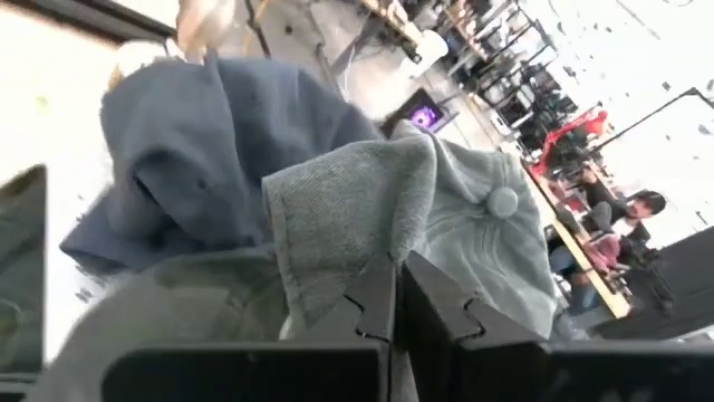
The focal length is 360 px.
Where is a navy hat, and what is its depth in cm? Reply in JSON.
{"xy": [191, 145], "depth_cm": 14.3}
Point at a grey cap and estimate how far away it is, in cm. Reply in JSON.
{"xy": [469, 223], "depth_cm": 15.7}
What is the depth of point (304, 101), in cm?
21.2
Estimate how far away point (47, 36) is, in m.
0.42
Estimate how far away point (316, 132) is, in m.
0.21
